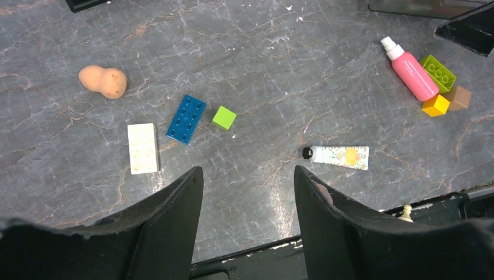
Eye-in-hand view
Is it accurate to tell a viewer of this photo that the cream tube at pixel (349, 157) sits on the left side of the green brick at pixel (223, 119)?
no

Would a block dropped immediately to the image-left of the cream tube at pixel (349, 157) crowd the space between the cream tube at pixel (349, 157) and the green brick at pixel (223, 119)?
yes

